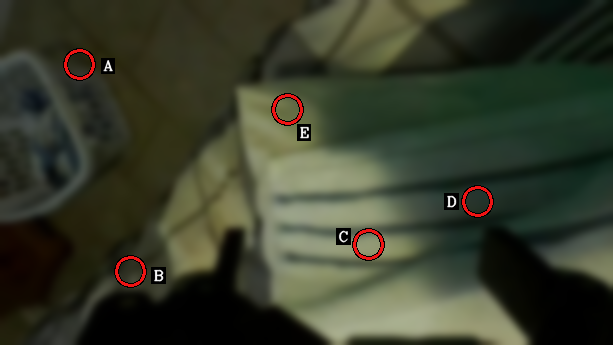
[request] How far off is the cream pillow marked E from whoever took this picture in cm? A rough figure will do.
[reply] 32 centimeters.
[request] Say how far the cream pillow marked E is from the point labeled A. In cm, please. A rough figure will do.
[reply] 133 centimeters.
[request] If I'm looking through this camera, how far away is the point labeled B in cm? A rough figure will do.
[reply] 54 centimeters.
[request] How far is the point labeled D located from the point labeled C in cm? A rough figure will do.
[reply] 7 centimeters.
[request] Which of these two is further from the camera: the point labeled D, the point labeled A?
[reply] The point labeled A.
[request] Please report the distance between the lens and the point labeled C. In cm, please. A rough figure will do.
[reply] 29 centimeters.
